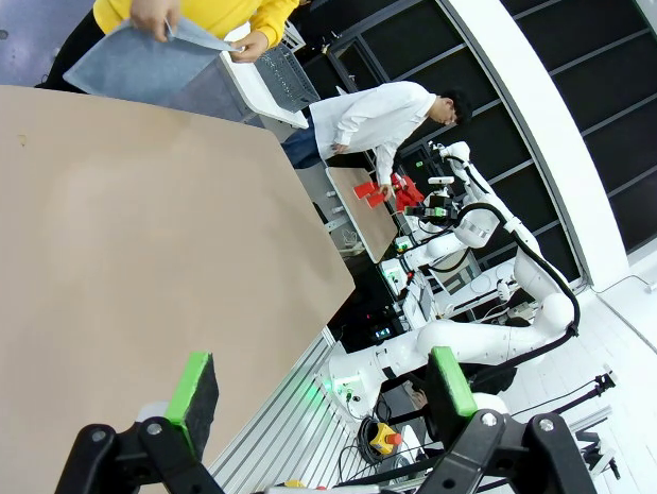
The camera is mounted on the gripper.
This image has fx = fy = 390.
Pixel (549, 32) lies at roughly 133.3in from the camera.
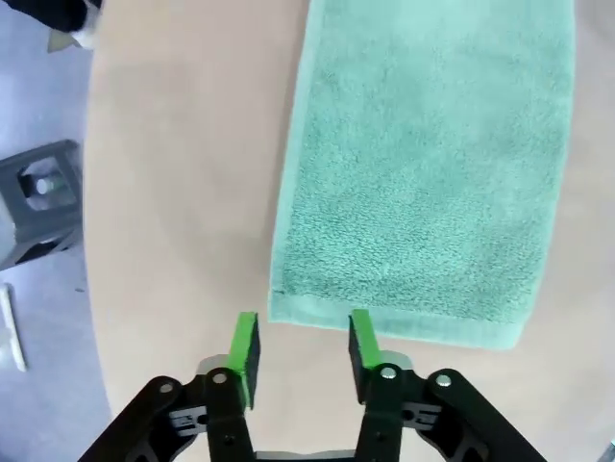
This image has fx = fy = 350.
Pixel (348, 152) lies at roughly 7.3in from the camera.
